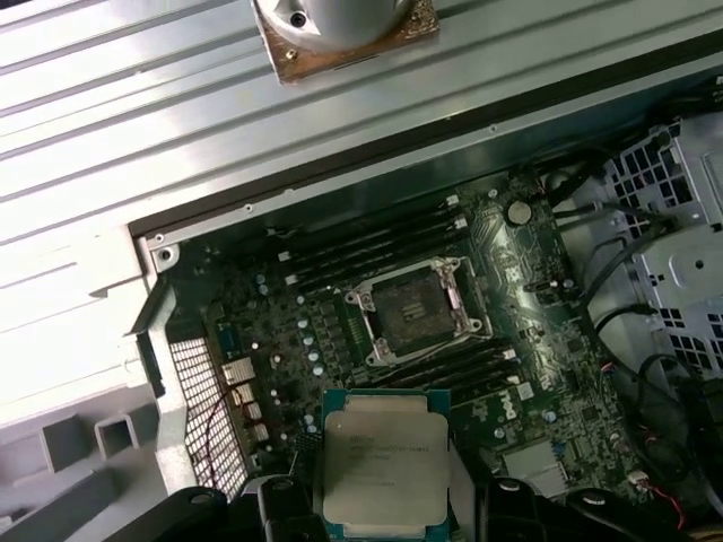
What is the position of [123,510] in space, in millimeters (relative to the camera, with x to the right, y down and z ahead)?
(-206, 206, 387)

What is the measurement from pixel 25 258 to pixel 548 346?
18.74 inches

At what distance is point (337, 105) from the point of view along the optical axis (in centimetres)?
41.7

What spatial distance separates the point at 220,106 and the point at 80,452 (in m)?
0.33

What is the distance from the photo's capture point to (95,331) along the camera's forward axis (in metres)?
0.40

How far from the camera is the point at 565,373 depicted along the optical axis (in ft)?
1.24

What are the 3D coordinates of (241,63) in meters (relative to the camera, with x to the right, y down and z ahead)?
(-0.111, -0.200, 0.420)

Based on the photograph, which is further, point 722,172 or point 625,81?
point 722,172

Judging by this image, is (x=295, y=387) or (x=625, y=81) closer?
(x=625, y=81)

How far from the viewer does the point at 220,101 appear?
1.370ft

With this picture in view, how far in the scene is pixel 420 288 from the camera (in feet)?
1.25

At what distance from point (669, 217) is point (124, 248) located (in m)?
0.37

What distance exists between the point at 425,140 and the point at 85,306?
0.35 metres

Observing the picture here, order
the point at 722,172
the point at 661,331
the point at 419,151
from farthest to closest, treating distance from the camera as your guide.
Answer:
1. the point at 661,331
2. the point at 722,172
3. the point at 419,151

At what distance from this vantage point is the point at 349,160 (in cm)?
23.7

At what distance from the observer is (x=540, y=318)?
382mm

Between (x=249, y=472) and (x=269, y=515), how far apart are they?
273 mm

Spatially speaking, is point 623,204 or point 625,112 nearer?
point 625,112

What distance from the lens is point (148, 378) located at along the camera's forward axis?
0.25 meters

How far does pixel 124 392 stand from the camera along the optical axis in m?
0.40

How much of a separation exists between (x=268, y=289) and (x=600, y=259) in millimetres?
294

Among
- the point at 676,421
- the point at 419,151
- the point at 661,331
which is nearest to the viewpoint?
the point at 419,151

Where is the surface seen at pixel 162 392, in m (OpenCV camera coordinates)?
(-0.110, 0.065, 0.250)
